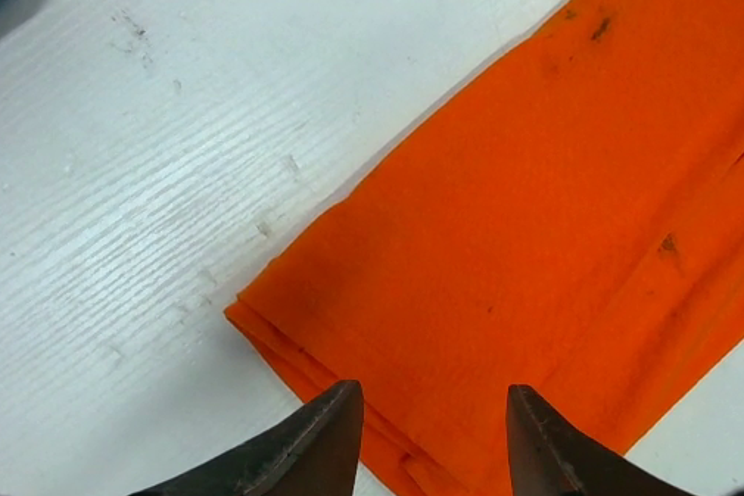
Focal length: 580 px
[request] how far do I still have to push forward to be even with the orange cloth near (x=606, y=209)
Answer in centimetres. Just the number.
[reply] 15.2
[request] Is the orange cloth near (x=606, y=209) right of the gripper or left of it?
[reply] right
